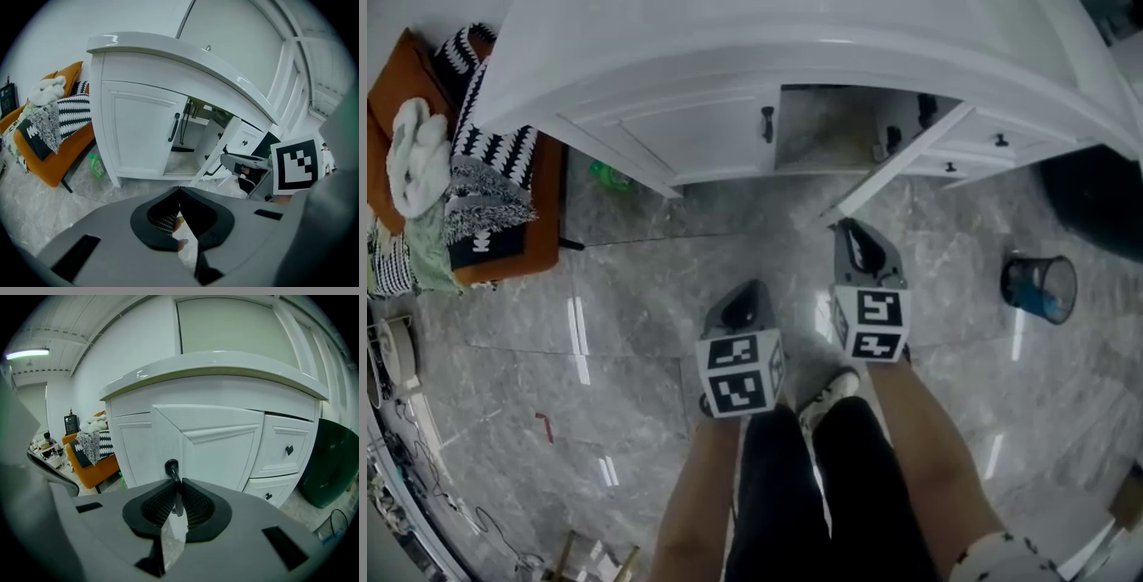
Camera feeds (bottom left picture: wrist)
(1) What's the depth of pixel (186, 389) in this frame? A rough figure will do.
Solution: about 9 in
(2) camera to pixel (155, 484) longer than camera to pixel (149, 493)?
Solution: yep
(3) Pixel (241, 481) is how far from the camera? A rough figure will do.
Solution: about 9 in
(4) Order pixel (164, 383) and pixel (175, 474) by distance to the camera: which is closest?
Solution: pixel (175, 474)
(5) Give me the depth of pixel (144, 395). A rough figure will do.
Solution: about 10 in
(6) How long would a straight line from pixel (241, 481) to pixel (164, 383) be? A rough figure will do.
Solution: about 16 in
